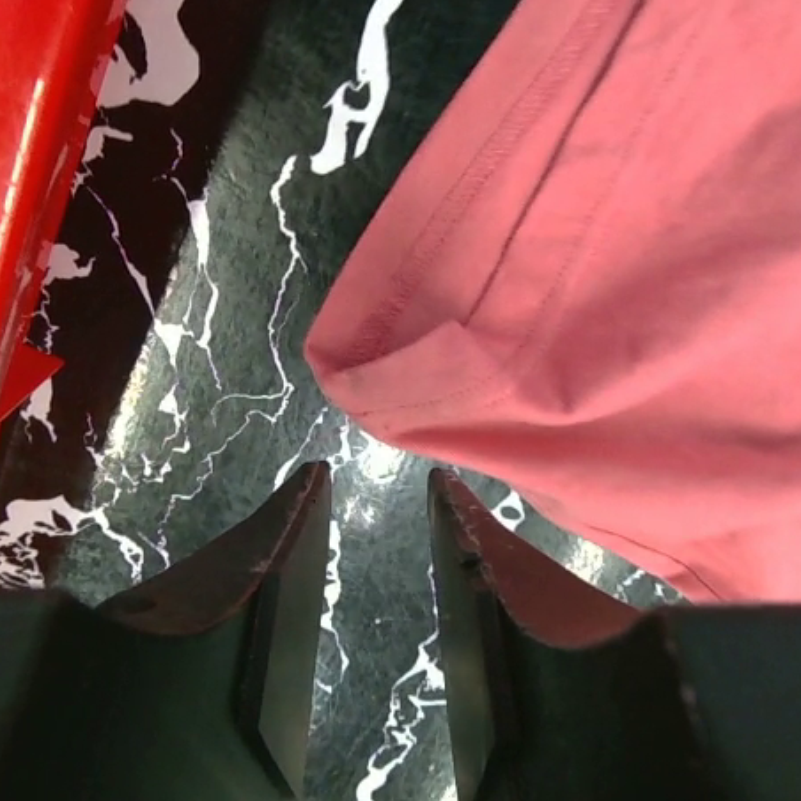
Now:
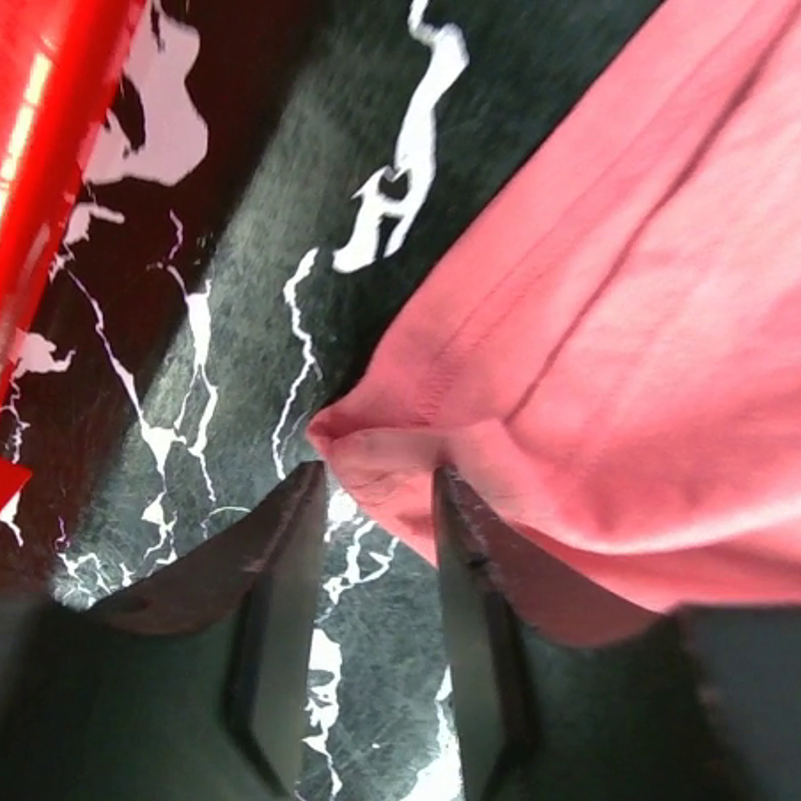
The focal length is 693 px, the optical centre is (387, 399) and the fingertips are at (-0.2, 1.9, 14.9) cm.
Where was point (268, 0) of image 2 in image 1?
out of view
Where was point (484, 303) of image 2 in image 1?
[444, 203]
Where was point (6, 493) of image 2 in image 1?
[43, 373]
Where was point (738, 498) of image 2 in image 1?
[674, 348]
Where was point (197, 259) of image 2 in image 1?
[195, 169]
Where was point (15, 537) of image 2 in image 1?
[48, 434]
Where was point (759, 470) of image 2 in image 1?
[689, 321]
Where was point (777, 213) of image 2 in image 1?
[682, 103]
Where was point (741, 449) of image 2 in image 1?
[673, 306]
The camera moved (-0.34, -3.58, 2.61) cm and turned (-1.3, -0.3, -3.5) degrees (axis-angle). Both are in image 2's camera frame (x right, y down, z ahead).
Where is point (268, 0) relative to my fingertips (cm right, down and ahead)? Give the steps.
Same point in image 1: out of view, so can't triangulate
Depth by eye ~ 13.3 cm
Right of the camera = (x - centre x) * depth / focal length = (268 - 387) * 13.3 / 693 = -2.3 cm
Down from the camera = (y - centre y) * depth / focal length = (0 - 399) * 13.3 / 693 = -7.7 cm
From the fingertips = (right, down, depth) - fingertips = (-2.3, -7.7, 13.3) - (-0.2, 1.9, 14.9) = (-2.1, -9.6, -1.6) cm
Between the fingers? no
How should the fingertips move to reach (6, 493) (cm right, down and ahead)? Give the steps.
Same point in image 1: (43, 373)
Lens distortion: small
With the camera's turn undone = (43, 373) rotated by (1.3, 0.3, 3.5) degrees = (50, 337)
Disparity in y = 337 - 493 = -156 px
Pixels from centre = 337 - 399 = -62 px
Depth = (focal length * move down - pixels from centre * move ahead) / disparity = (693 * (-3.58) - (-62) * 2.61) / (-156) = (-2480.94 - (-161.82)) / (-156) = -2319.12 / (-156) = 14.9 cm
Right of the camera = (x - centre x) * depth / focal length = (6 - 387) * 14.9 / 693 = -8.2 cm
Down from the camera = (y - centre y) * depth / focal length = (493 - 399) * 14.9 / 693 = 2.0 cm
From the fingertips = (right, down, depth) - fingertips = (-8.2, 2.0, 14.9) - (-0.2, 1.9, 14.9) = (-8.0, 0.1, 0.0) cm
Between the fingers? no
